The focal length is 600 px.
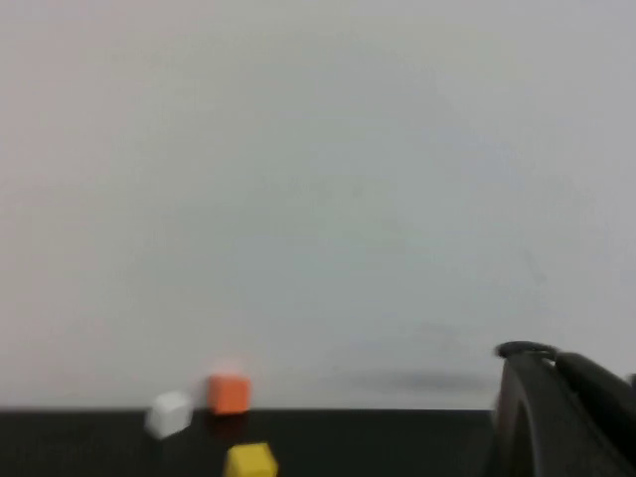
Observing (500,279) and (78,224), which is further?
(500,279)

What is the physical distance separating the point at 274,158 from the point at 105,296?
22.5cm

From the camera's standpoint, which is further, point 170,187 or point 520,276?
point 520,276

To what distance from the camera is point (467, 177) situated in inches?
26.87

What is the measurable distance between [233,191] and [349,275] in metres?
0.17

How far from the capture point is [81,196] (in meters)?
0.58

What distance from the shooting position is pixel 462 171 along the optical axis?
26.72 inches

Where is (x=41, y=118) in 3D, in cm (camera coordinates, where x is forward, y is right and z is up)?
(54.7, -24.7, 11.6)

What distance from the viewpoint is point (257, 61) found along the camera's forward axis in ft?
1.90

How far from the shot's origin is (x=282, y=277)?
0.67 metres

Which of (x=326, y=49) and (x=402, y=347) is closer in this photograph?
(x=326, y=49)

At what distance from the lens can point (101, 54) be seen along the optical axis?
21.33 inches

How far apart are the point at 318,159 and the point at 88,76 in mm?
232

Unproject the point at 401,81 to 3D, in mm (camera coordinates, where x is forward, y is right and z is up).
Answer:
(625, 91, 171)

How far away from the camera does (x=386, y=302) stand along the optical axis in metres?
0.71

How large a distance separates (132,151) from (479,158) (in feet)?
1.23

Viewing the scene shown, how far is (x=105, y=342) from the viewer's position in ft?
2.10

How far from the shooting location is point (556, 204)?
726 mm

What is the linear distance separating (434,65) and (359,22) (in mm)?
94

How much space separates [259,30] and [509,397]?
0.52m

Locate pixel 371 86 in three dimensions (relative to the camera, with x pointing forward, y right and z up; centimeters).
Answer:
(61.8, 5.9, 16.4)
